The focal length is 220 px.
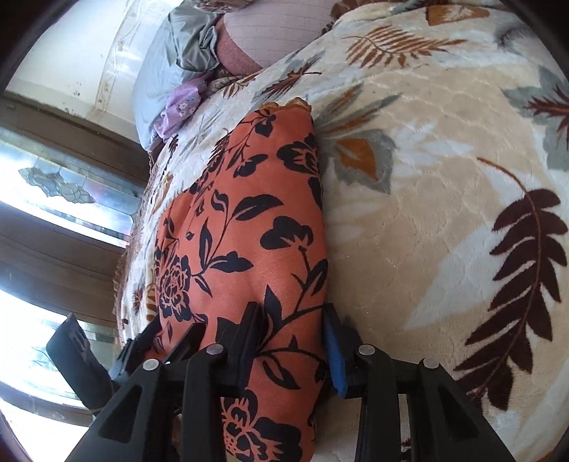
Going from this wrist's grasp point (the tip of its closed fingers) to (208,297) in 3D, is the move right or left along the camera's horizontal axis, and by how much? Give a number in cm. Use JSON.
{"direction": "left", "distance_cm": 5.7}

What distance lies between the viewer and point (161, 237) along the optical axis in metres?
0.237

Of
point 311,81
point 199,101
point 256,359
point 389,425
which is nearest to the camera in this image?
point 389,425

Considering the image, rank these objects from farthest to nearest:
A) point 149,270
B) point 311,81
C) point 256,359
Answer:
point 149,270, point 311,81, point 256,359

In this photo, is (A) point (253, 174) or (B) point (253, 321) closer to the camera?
(B) point (253, 321)

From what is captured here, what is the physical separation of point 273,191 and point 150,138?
807mm

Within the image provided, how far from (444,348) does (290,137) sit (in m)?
0.166

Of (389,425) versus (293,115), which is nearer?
(389,425)

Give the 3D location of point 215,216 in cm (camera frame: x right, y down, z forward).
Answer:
(-5.4, -2.4, 15.4)

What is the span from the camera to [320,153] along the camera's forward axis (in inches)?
6.95

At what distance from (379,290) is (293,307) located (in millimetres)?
51

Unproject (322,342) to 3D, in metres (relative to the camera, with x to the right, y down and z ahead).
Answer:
(0.017, 0.046, 0.101)

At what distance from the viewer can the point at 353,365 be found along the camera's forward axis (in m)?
0.069

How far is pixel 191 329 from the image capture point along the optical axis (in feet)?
0.503

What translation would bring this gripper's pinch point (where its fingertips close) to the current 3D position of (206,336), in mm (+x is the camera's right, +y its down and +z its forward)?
(-62, 28, 15)

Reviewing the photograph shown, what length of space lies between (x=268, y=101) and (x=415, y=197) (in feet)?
0.898

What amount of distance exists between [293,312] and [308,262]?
0.027m

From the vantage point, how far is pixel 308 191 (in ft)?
0.434

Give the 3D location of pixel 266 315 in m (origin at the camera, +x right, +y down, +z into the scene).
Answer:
(-0.011, 0.033, 0.105)

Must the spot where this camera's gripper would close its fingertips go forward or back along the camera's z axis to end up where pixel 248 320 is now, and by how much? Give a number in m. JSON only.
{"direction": "back", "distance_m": 0.033}

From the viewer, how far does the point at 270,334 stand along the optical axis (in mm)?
99

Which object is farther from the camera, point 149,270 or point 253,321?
point 149,270

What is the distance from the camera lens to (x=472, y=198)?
0.295ft

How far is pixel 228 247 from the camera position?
13.6cm

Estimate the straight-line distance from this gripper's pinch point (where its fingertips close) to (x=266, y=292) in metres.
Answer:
0.027

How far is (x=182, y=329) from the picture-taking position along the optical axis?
173 mm

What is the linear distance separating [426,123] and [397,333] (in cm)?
14.7
